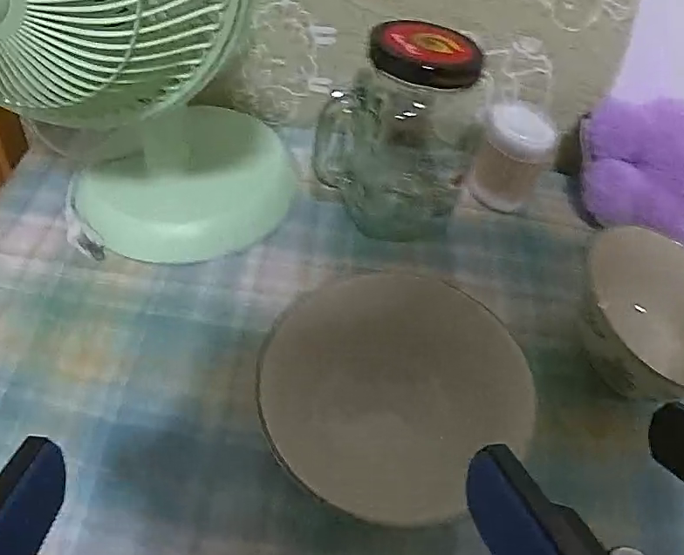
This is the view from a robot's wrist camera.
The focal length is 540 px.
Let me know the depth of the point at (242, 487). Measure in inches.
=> 10.0 inches.
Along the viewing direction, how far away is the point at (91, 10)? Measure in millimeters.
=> 171 millimeters.
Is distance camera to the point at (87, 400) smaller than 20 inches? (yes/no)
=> Yes.
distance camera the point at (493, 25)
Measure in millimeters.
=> 384 millimeters.
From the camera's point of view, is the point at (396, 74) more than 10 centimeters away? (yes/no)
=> Yes.
